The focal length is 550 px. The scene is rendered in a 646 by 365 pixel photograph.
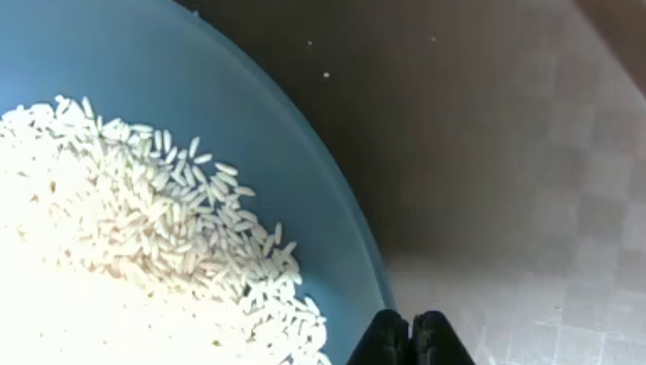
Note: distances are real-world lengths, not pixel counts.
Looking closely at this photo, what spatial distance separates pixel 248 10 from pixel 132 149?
0.05 meters

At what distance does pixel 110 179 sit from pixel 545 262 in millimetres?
126

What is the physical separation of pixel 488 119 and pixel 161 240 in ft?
0.33

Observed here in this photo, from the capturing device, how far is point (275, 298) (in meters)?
0.16

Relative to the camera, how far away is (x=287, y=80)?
0.537 feet

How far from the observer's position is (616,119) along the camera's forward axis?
0.466ft

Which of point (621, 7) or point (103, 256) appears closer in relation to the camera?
point (621, 7)

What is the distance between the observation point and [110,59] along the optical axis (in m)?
0.16

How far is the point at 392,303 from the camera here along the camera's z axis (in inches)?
4.38

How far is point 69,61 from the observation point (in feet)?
0.53

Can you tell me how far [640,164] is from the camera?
141mm

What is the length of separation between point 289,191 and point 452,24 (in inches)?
2.61

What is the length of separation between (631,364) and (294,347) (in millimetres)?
94

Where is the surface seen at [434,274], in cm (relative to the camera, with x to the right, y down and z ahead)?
(3.2, 2.6, 15.5)

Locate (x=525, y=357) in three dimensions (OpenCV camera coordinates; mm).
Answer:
(57, 49, 149)

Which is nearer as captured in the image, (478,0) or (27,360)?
(478,0)

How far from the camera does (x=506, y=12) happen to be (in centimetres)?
14.9

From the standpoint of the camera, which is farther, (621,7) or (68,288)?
(68,288)

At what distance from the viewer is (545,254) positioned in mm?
147

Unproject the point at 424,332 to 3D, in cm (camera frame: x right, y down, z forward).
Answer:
(1.5, 2.2, 8.2)

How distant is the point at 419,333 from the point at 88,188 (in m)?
0.12
